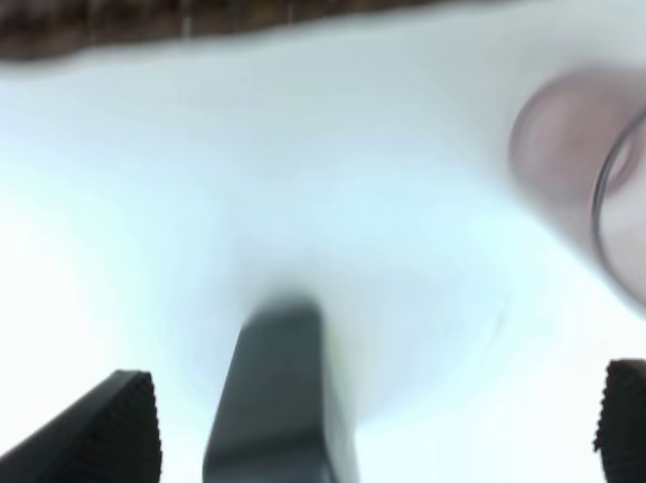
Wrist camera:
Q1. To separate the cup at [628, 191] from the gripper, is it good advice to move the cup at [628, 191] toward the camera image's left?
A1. no

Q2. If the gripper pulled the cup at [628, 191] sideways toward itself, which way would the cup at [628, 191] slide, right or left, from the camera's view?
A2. left

